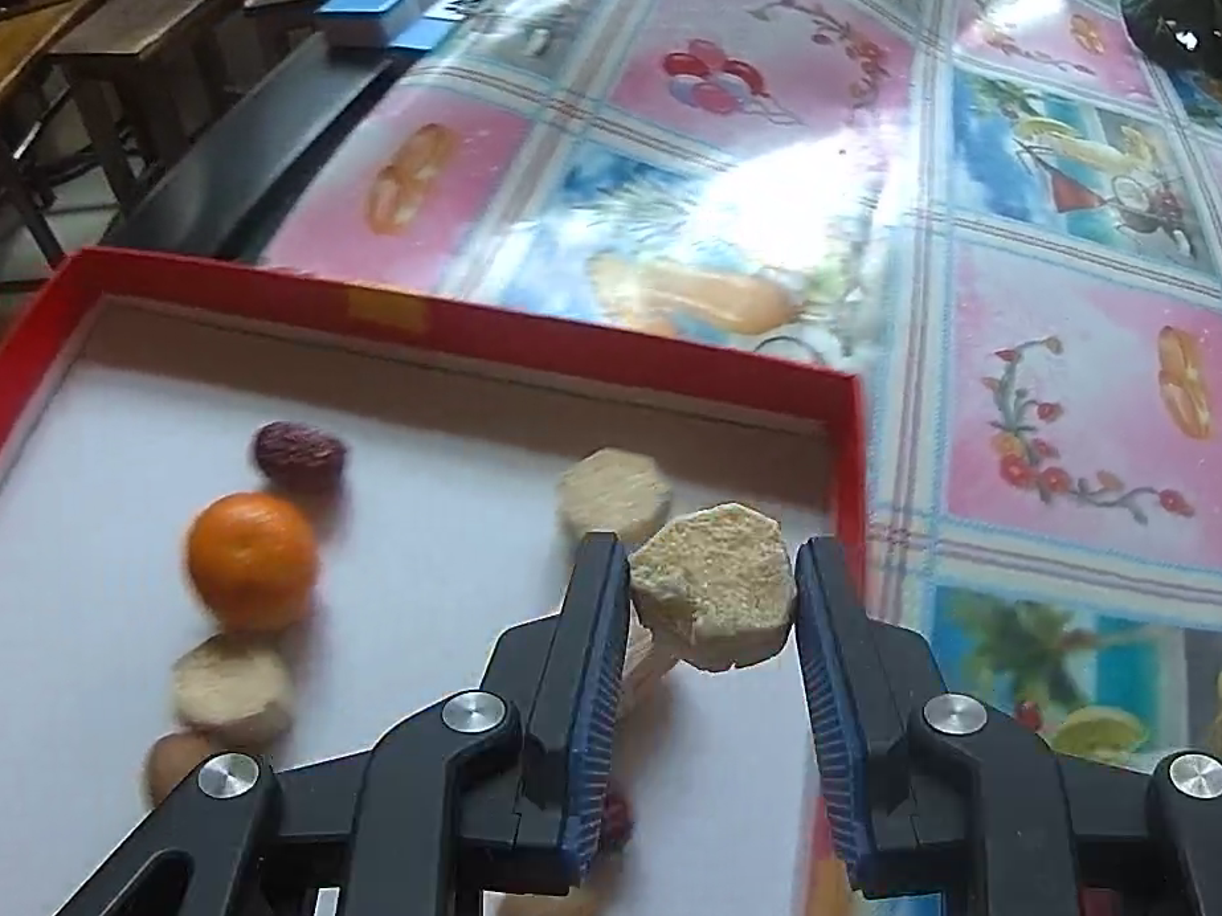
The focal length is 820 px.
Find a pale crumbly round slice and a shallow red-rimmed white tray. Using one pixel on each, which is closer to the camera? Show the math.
Pale crumbly round slice: at (714, 571), depth ≈ 11.5 cm
Shallow red-rimmed white tray: at (29, 606), depth ≈ 16.4 cm
Compare the depths: 11.5 < 16.4
Answer: pale crumbly round slice
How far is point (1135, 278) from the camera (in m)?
0.302
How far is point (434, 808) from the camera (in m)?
0.062
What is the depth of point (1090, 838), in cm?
6.2
